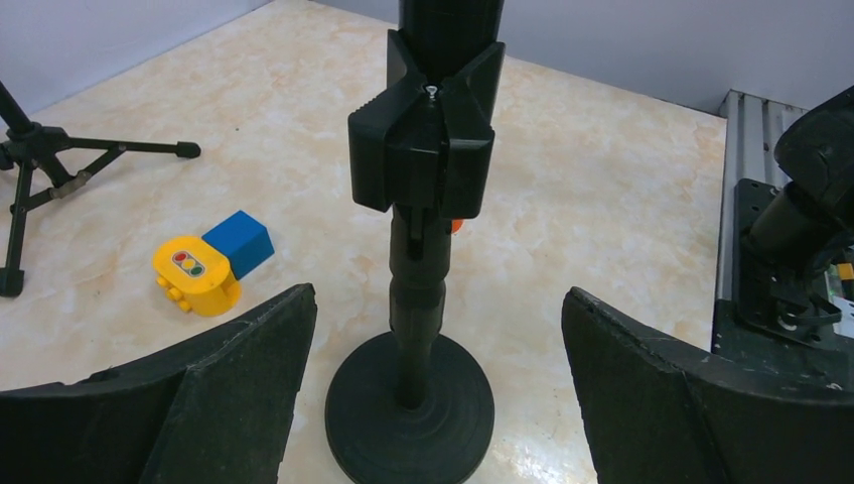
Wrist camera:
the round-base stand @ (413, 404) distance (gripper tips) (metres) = 0.148
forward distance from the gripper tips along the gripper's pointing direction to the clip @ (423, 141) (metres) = 0.012
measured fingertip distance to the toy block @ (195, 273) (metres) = 0.236
